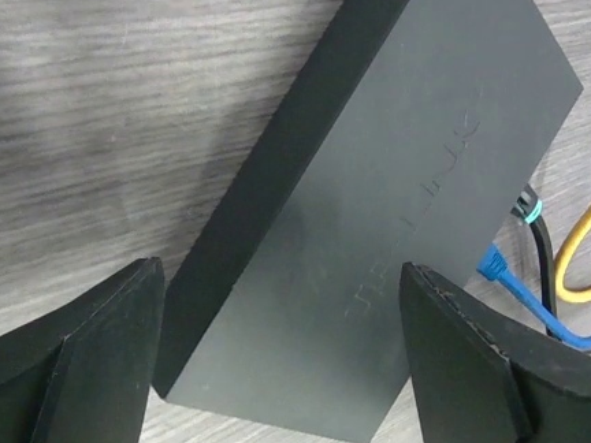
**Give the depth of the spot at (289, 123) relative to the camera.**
16.7 cm

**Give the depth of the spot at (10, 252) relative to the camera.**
14.4 cm

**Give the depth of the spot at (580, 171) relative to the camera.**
29.5 cm

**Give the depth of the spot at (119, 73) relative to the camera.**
14.3 cm

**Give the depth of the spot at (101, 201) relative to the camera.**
15.3 cm

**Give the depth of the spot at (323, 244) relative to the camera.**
17.0 cm

